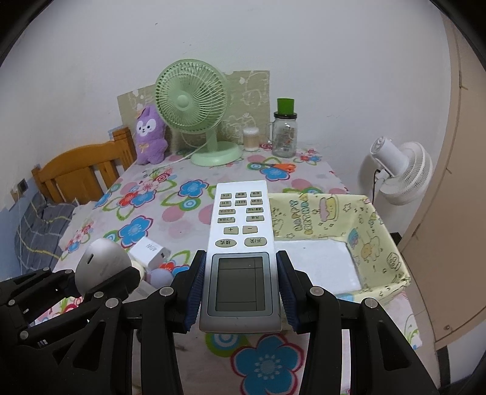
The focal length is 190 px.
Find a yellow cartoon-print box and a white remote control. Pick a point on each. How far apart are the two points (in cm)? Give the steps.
Yellow cartoon-print box: at (376, 234), depth ≈ 19.5 cm
White remote control: at (239, 243), depth ≈ 11.7 cm
Offset across the image ≈ 17.7 cm
Depth offset = 19.5 - 11.7 = 7.8 cm
Distance = √(offset across the image² + depth offset²) = √(17.7² + 7.8²) = 19.3 cm
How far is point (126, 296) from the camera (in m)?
0.10
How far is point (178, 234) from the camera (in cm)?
33.7
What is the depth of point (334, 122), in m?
0.61
